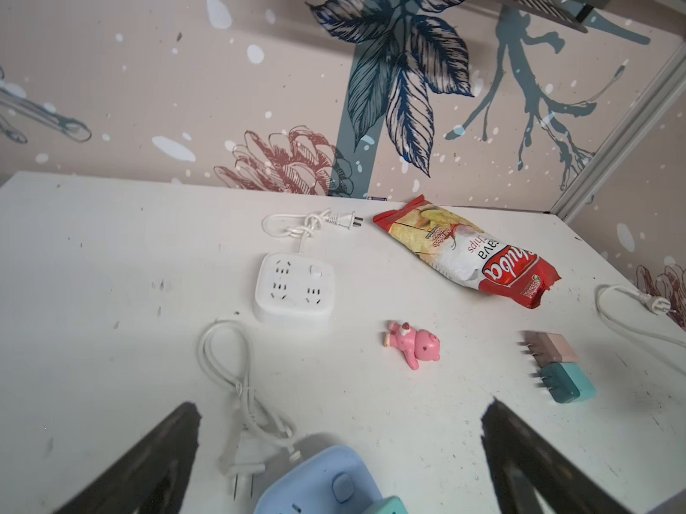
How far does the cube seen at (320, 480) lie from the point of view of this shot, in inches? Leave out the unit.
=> 9.2
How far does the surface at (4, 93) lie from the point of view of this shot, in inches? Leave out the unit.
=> 15.0
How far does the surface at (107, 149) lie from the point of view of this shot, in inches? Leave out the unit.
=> 17.9
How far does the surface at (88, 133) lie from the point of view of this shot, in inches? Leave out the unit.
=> 17.2
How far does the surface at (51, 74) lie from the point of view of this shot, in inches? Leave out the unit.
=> 15.1
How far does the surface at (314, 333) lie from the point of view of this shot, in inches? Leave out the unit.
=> 14.0
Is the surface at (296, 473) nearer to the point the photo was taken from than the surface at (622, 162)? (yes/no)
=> Yes
